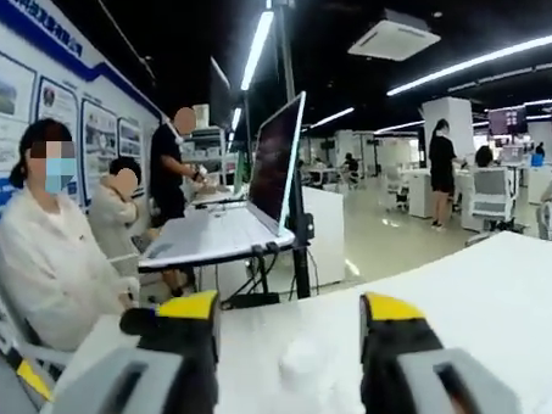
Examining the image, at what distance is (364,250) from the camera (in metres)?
2.824

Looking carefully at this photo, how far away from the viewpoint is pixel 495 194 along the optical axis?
6.175 ft

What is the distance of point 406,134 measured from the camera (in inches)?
199.39

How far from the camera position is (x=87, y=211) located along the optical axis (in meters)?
2.081

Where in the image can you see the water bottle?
[308, 406]

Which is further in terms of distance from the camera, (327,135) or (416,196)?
(327,135)

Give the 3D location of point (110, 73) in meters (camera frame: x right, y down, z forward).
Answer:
(-2.270, -1.720, 2.553)

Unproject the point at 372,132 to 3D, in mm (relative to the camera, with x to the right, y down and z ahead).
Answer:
(2134, -1641, 5207)

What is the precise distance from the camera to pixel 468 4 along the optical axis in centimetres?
149.8

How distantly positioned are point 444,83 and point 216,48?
4441mm

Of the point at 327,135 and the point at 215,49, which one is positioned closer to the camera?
the point at 215,49

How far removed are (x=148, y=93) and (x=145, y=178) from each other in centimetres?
170.6

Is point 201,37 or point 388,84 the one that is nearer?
point 201,37

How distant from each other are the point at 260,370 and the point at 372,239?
3.107 meters

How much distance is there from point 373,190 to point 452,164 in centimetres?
237.3

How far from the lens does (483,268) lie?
456 mm

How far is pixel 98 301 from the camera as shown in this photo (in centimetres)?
60.4

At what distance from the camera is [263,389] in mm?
268

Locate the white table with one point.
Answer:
(508,302)
